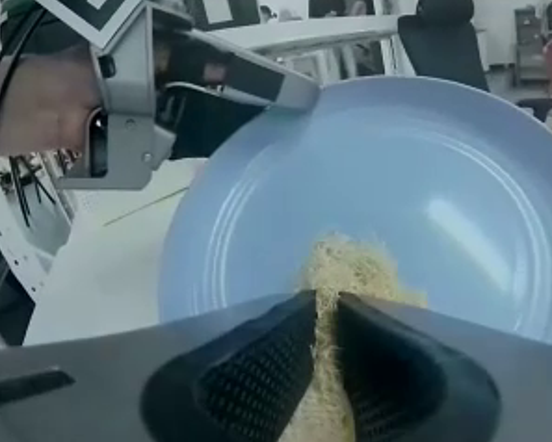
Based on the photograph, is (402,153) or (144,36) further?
(402,153)

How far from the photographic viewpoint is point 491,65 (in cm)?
330.3

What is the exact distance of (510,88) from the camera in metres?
2.986

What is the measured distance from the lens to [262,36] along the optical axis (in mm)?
548

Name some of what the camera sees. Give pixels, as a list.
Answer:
- plate (469,186)
- sponge (344,283)

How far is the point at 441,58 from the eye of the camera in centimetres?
73.4

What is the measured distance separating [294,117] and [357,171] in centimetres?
6.3

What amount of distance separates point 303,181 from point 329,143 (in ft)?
0.113

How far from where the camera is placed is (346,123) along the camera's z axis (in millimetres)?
195

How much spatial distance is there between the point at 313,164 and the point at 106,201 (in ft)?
2.616

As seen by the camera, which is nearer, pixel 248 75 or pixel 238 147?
pixel 248 75

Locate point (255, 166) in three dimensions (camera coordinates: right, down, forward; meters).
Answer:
(-0.016, -0.041, 0.211)

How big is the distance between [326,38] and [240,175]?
2.217 ft

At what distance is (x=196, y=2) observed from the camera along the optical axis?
57.4 centimetres

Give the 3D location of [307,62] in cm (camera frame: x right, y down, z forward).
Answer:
(35.6, -203.7, 322.7)

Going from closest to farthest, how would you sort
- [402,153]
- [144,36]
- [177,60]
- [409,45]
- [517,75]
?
[144,36], [177,60], [402,153], [409,45], [517,75]

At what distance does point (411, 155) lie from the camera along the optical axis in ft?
0.604

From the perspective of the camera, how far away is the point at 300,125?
0.201 meters
